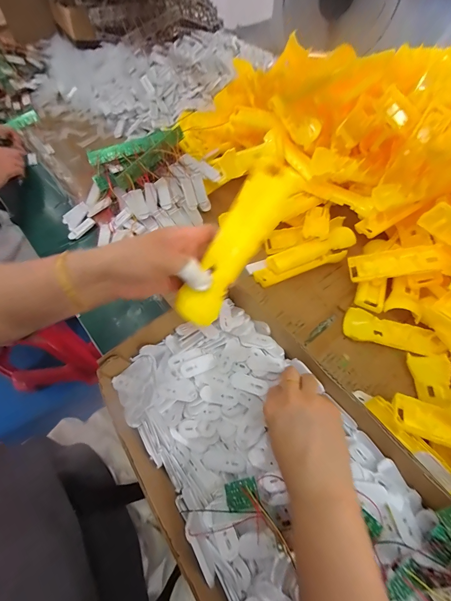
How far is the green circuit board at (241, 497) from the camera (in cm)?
28.3
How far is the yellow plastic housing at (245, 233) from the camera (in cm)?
25.8
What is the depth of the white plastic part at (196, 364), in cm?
35.9
